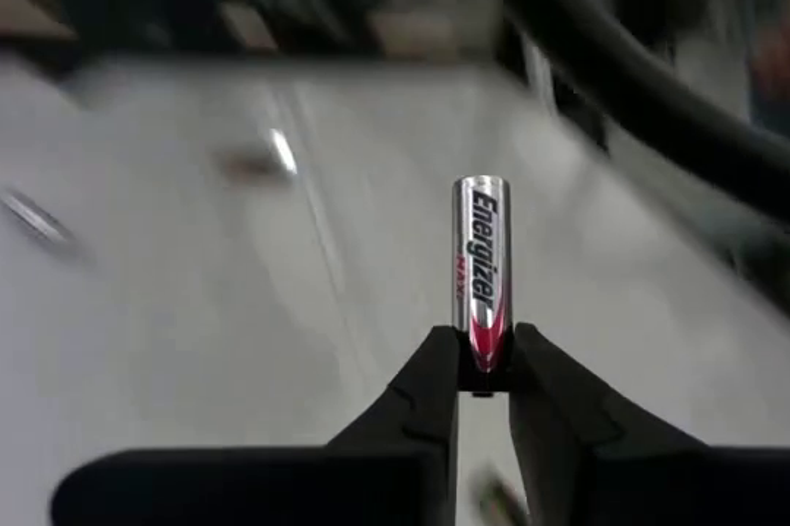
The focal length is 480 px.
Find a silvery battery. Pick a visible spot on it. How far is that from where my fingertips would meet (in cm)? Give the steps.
Where the fingertips would meet: at (480, 349), depth ~ 11.0 cm
Silvery battery: at (476, 271), depth ~ 11.2 cm
Forward = object depth - fingertip depth = 11.2 - 11.0 = 0.2 cm
Right of the fingertips ~ -0.1 cm
Down from the fingertips ~ -1.8 cm
Total distance = sqrt(forward**2 + right**2 + down**2) = sqrt(0.2**2 + (-0.1)**2 + (-1.8)**2) = 1.8 cm
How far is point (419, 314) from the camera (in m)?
0.290
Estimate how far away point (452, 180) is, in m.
0.417
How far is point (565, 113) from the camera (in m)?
0.587
